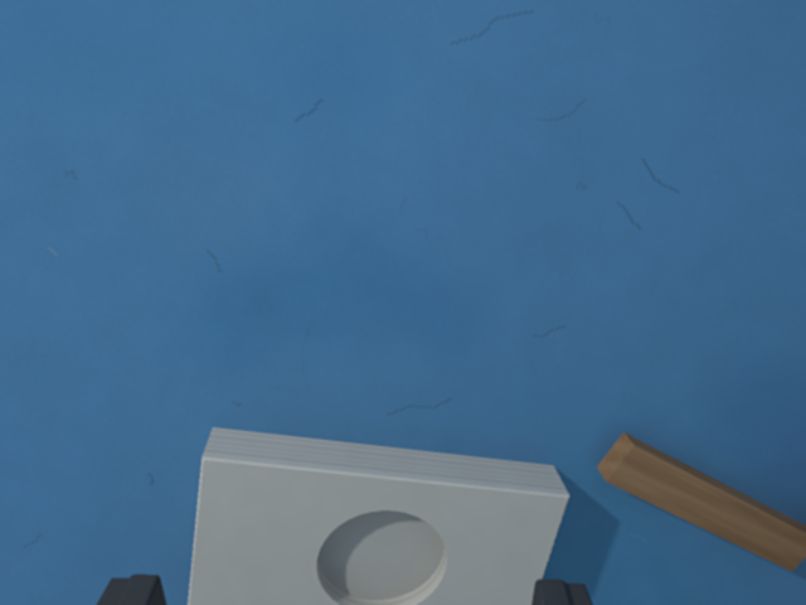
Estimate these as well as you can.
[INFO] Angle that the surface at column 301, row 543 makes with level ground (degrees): 0
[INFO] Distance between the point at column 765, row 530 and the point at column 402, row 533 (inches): 4.6
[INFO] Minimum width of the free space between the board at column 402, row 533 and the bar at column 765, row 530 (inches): 0.5
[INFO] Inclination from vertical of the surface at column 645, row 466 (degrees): 90
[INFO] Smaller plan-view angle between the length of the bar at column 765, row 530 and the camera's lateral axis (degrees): 30
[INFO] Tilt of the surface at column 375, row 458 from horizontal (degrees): 90
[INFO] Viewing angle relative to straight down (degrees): 21
